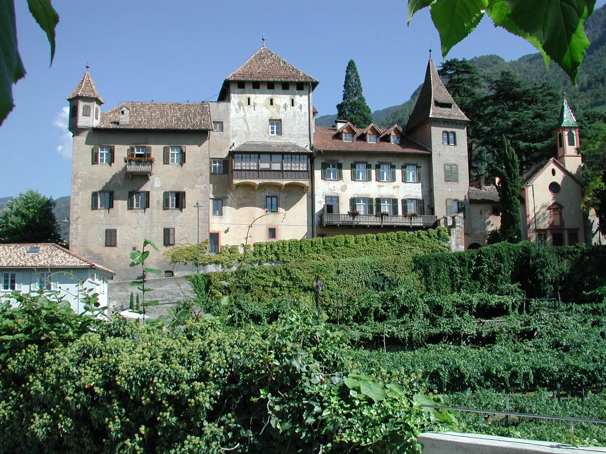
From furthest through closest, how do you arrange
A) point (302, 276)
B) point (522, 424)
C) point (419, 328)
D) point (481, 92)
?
point (481, 92)
point (302, 276)
point (419, 328)
point (522, 424)

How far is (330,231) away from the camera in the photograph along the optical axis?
127ft

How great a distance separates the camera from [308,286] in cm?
3095

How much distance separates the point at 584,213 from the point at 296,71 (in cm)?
2385

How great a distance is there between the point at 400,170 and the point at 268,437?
116 feet

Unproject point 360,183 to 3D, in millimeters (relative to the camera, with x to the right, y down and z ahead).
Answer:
(4292, -3194, 39594)

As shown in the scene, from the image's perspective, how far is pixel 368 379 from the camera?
6.38 m

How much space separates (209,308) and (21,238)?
25.6m

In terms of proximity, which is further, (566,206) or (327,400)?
(566,206)

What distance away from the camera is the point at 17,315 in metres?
8.08

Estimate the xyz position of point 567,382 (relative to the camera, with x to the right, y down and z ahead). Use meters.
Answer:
(9.30, 5.48, 18.75)

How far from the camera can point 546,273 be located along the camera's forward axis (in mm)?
31250

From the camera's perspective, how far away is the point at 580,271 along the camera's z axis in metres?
32.0

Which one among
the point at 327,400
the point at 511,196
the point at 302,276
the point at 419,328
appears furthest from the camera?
the point at 511,196

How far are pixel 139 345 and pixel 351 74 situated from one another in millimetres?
55753

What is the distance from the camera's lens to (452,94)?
53.7 meters

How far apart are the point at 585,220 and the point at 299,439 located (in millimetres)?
38813

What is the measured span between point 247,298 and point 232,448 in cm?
2356

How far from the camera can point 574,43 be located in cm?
133

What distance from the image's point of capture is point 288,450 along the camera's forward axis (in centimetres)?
642

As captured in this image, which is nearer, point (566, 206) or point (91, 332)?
point (91, 332)

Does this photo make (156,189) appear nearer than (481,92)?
Yes

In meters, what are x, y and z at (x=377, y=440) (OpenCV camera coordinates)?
(0.82, 2.37, 5.91)
